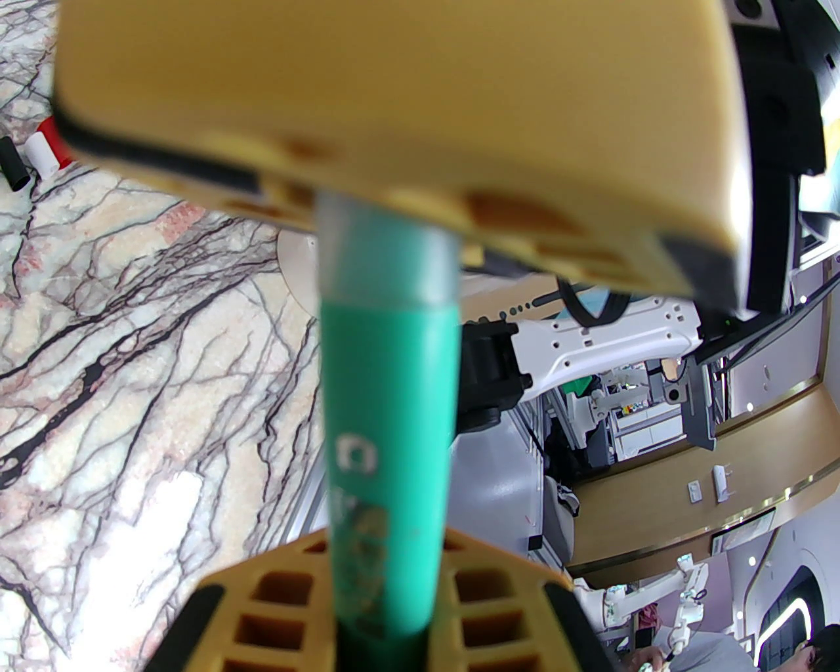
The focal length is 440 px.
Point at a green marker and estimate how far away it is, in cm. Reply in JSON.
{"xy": [386, 269], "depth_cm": 3.9}
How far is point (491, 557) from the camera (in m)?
0.070
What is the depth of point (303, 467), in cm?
32.4
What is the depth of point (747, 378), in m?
2.926
